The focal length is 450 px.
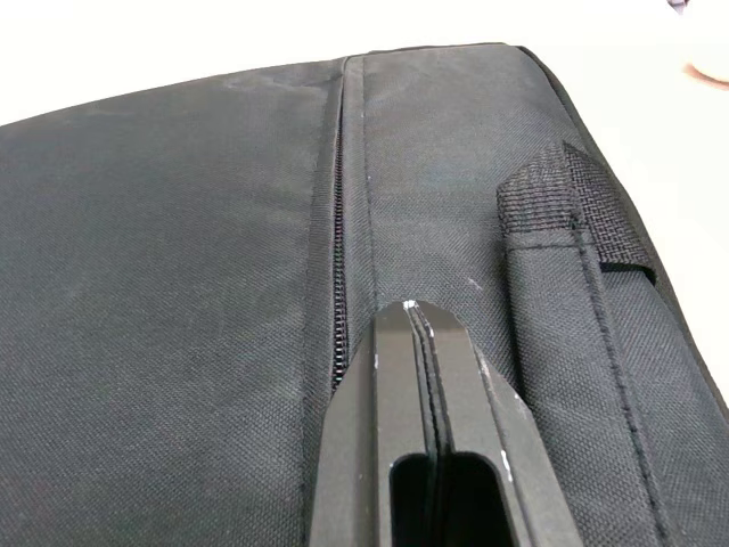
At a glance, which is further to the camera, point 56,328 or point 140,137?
point 140,137

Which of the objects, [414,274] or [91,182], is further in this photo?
[91,182]

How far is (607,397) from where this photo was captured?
8.4 cm

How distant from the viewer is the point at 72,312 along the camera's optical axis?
5.13 inches

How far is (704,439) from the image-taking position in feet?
0.29

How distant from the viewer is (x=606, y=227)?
112 millimetres

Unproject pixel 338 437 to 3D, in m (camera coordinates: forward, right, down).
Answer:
(0.062, -0.004, 0.023)

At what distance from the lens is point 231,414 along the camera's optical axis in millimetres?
96

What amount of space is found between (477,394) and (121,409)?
0.08 metres

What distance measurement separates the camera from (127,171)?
191mm

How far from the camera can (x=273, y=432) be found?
0.301ft

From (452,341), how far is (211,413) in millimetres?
58

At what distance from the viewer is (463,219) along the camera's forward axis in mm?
132

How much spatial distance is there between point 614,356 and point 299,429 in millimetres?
65

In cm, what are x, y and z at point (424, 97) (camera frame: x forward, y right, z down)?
(19.0, 2.5, -7.4)

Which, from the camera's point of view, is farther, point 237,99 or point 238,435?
point 237,99

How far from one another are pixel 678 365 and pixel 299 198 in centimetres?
11.5

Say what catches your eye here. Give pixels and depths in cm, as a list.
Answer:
- zipper (338, 228): 13.1 cm
